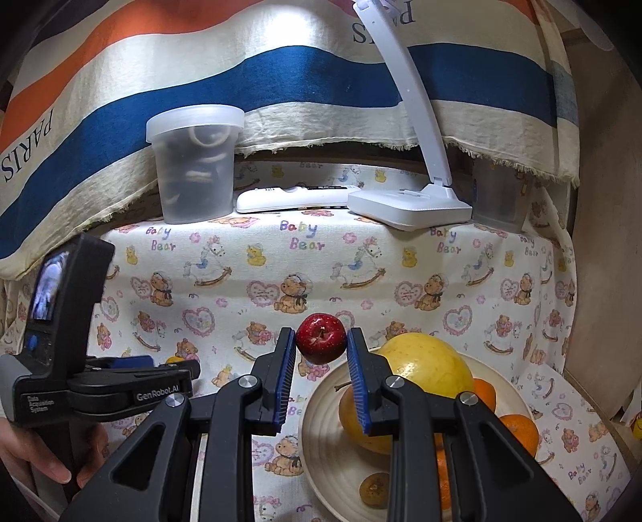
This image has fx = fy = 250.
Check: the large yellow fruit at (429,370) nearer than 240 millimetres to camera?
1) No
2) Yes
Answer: 2) Yes
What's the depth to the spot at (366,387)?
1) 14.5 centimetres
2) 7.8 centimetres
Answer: 2) 7.8 centimetres
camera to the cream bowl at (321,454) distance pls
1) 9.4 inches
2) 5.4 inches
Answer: 2) 5.4 inches
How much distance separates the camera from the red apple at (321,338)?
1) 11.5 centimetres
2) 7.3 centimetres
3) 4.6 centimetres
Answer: 1) 11.5 centimetres
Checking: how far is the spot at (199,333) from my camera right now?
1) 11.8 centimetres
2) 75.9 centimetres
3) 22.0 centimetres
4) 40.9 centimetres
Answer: 3) 22.0 centimetres
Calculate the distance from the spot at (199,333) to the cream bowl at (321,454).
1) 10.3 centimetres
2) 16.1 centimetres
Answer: 2) 16.1 centimetres
